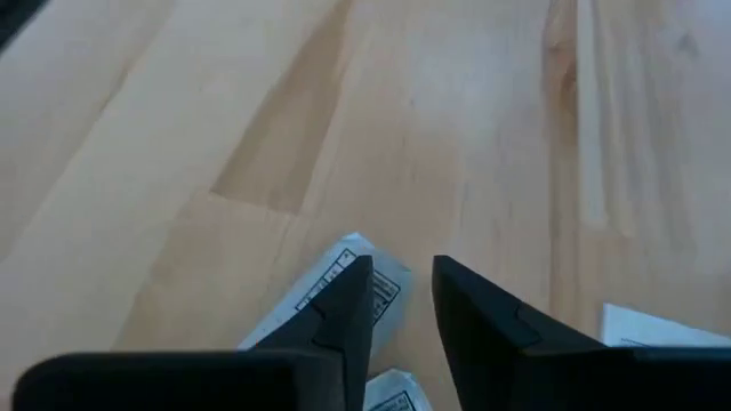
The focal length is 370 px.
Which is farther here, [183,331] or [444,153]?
[444,153]

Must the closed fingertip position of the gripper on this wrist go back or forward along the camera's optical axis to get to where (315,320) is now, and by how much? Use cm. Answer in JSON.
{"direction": "back", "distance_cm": 4.2}

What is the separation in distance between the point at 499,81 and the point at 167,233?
133 millimetres

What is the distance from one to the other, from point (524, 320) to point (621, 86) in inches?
5.26

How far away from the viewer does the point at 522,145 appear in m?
0.137

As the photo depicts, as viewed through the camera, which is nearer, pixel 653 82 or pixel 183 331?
pixel 183 331

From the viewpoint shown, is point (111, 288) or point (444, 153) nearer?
point (111, 288)

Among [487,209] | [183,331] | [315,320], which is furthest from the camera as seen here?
[487,209]

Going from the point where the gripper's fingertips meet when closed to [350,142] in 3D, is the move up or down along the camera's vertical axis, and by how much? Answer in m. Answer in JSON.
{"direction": "up", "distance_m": 0.042}

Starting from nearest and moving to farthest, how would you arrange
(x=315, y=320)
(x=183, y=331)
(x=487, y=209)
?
(x=315, y=320)
(x=183, y=331)
(x=487, y=209)

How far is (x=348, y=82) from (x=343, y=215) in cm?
5.6

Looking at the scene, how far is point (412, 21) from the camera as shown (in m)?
0.160

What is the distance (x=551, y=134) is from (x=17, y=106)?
0.195 metres

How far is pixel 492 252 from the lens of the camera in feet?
0.390

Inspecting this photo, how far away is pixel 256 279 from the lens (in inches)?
4.32

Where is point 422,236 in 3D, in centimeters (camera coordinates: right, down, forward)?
(1.6, 1.0, 12.0)

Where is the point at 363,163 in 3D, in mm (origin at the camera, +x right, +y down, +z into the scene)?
(-3, -15, 130)

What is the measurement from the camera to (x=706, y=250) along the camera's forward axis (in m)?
0.123

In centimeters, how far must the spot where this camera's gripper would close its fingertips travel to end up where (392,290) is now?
0.9

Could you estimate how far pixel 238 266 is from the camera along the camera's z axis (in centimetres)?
11.1

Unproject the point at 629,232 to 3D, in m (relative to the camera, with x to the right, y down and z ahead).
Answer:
(0.087, 0.009, 0.125)

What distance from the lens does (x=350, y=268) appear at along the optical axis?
0.094m

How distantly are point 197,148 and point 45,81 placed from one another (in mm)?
67

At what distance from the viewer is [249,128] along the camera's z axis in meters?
0.133

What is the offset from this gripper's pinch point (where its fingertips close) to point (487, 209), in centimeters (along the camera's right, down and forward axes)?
(2.8, -1.7, 1.6)

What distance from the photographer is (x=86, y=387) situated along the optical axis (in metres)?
0.035

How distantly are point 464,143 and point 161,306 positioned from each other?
111mm
